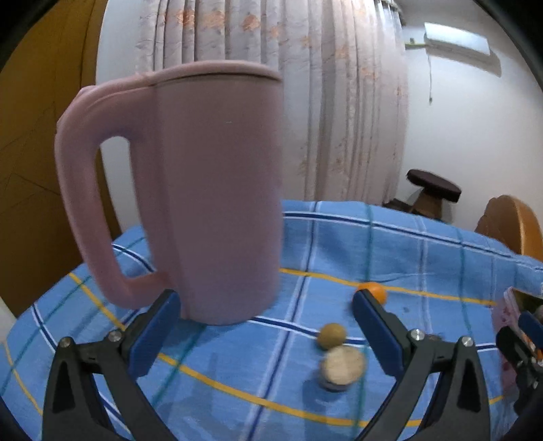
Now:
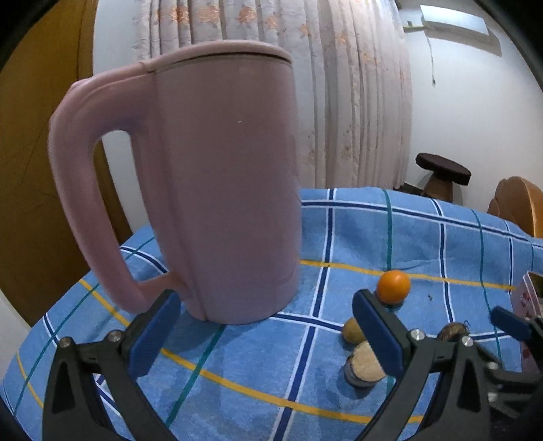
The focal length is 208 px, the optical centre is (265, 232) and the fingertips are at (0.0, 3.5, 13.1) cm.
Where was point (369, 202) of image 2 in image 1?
[351, 216]
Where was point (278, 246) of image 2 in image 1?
[260, 254]
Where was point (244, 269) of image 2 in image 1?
[227, 273]
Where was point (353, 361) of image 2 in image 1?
[325, 365]
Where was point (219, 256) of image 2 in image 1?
[205, 260]
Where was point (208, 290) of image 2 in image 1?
[192, 291]
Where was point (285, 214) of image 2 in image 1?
[268, 223]
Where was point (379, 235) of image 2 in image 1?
[359, 248]
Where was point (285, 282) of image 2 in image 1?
[265, 288]
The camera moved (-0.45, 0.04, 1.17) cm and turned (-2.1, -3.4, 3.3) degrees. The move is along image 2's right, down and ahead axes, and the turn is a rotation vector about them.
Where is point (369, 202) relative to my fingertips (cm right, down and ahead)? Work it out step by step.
Same point in image 1: (351, 216)
Lens distortion: too large to triangulate
Estimated depth ≈ 23.4 cm
Right of the camera ≈ 13.0 cm
Down from the camera ≈ -3.7 cm
Offset = (right, down, depth) - fingertips = (13.0, -3.7, 23.4) - (0.0, 3.5, 13.1) = (13.0, -7.2, 10.3) cm
Between the fingers? no
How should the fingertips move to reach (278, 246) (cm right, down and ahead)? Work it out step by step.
Same point in image 1: (260, 254)
Lens distortion: small
Without the rotation = (260, 254) rotated by (2.1, 3.4, -3.3) degrees = (273, 246)
Parallax in x = 273 - 278 = -5 px, too small to triangulate
Estimated depth ≈ 15.5 cm
Right of the camera = (x - centre x) × depth / focal length = (278 - 265) × 15.5 / 208 = 1.0 cm
Down from the camera = (y - centre y) × depth / focal length = (246 - 232) × 15.5 / 208 = 1.0 cm
Offset = (right, down, depth) - fingertips = (1.0, 1.0, 15.5) - (0.0, 3.5, 13.1) = (1.0, -2.5, 2.4) cm
Between the fingers? no
